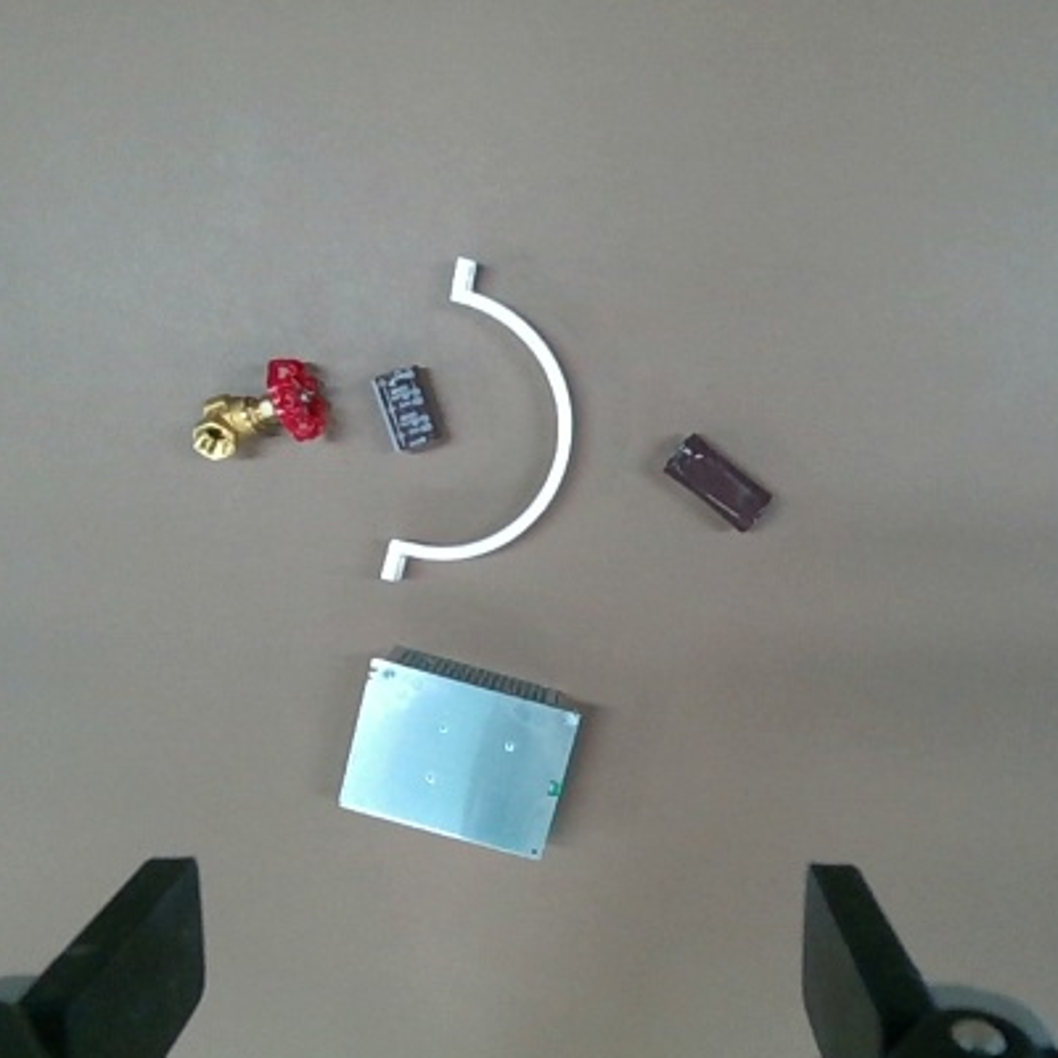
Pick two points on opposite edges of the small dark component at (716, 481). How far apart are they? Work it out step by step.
Actual size ~ 6.1 cm
Edges: (678, 451), (759, 514)
Size in pixels = sqrt((759 - 678)**2 + (514 - 451)**2) = 103 px
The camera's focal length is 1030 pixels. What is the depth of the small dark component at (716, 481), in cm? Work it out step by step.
Distance = focal length * actual size / size in pixels = 1030 * 6.1 / 103 = 61.0 cm
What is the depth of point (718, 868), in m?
0.66
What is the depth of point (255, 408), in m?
0.61
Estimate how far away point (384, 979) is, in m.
0.69
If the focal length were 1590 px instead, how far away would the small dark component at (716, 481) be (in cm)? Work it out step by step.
Distance = focal length * actual size / size in pixels = 1590 * 6.1 / 103 = 94.2 cm
